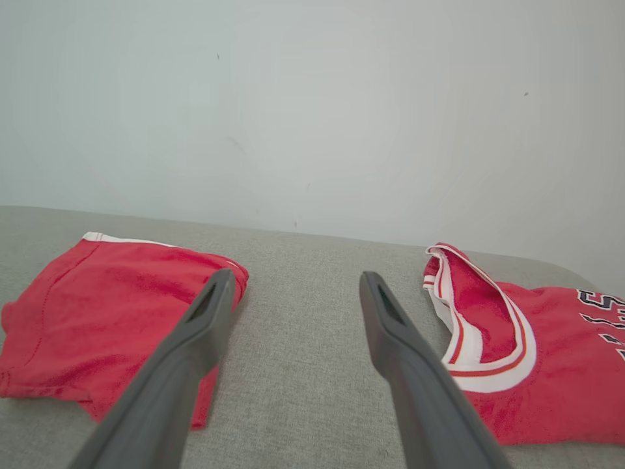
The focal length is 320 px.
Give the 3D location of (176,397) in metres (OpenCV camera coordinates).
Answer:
(-0.028, 0.034, 0.065)

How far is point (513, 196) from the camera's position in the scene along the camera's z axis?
0.621m

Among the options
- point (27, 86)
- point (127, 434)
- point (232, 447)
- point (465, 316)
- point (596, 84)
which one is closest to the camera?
point (127, 434)

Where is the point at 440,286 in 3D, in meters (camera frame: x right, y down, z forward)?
(0.115, 0.047, 0.297)

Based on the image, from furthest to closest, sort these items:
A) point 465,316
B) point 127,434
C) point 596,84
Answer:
point 596,84 > point 465,316 > point 127,434

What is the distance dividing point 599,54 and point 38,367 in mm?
791

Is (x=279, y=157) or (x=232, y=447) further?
(x=279, y=157)

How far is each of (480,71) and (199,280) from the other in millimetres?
567

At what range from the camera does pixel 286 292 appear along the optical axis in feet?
1.027

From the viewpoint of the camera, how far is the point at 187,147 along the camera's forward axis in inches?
27.00

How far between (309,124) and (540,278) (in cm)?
45.3

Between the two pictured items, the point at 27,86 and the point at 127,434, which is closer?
the point at 127,434

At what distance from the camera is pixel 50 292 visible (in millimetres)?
219

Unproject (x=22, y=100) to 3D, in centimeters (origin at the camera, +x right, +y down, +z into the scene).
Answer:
(-69.0, -31.9, 70.6)

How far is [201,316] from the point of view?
8.3 cm

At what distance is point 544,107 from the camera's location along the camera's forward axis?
1.802ft

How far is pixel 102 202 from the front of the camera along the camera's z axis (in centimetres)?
79.1

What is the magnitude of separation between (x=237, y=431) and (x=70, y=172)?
852mm

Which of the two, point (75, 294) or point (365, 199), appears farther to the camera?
point (365, 199)

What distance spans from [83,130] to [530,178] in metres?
0.955

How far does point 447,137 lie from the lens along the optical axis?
23.42 inches

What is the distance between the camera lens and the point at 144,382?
0.063 meters

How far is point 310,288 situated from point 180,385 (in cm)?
25.5
